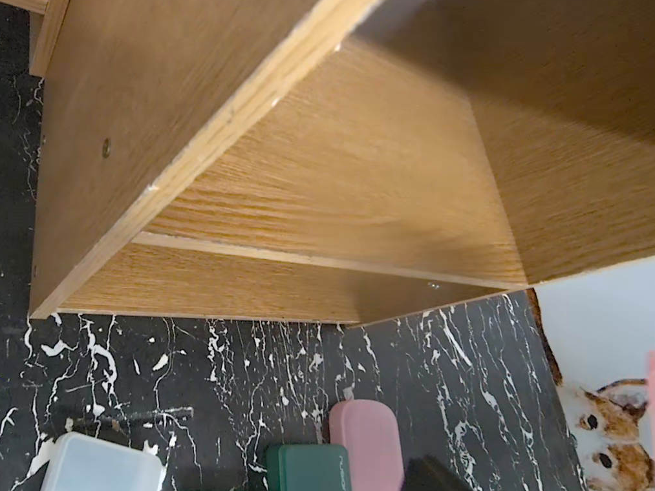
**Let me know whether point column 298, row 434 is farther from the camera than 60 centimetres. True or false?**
false

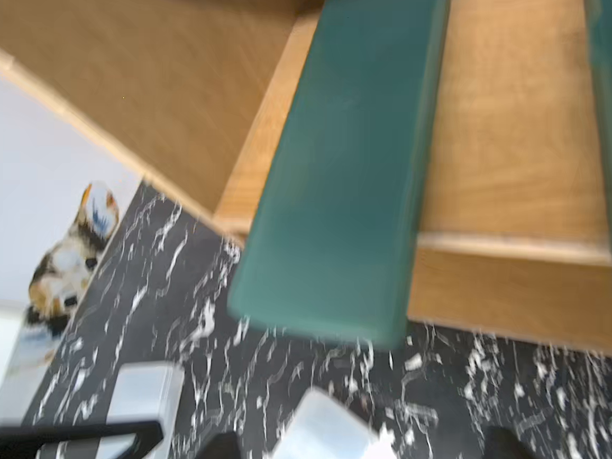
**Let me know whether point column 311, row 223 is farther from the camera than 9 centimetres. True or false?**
true

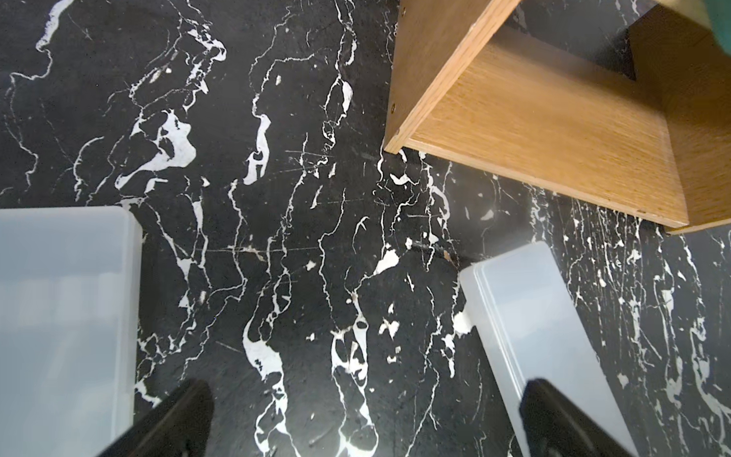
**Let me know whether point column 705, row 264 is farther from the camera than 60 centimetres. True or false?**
false

